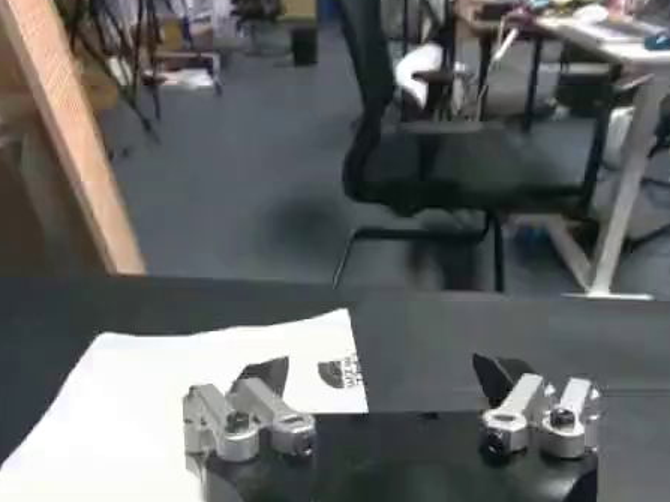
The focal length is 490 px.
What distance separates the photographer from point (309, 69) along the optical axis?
495.9cm

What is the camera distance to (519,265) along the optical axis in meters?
1.89

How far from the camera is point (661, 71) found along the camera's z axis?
113.1 centimetres

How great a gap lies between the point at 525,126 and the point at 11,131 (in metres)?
2.98

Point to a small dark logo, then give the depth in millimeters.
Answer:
[340,370], 319 millimeters

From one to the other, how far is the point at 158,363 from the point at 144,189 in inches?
99.52

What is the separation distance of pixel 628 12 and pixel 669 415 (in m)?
1.85

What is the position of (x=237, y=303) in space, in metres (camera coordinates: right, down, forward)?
(-0.076, 0.041, 0.387)

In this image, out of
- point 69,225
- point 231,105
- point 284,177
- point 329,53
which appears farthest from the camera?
point 329,53

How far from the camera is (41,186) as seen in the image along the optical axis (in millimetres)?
1084

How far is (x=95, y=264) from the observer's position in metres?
1.16

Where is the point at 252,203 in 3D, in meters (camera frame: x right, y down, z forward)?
(-0.408, -0.239, 2.472)

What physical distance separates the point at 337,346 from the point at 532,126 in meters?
3.27

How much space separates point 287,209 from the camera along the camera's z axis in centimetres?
240.3

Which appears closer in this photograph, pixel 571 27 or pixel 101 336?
pixel 101 336

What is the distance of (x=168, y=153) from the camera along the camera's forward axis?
3.11m

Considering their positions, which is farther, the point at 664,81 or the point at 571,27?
the point at 571,27

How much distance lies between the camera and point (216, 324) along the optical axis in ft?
1.21
